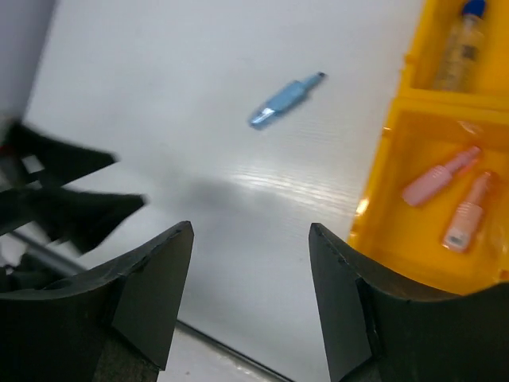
side offset from the gripper to the pink marker at (419, 191) (metres): 0.17 right
the blue marker at (292, 95) side-to-side offset from the gripper axis (metres): 0.04 right
the pink marker at (419, 191) along-axis distance ahead of gripper (metres): 0.12
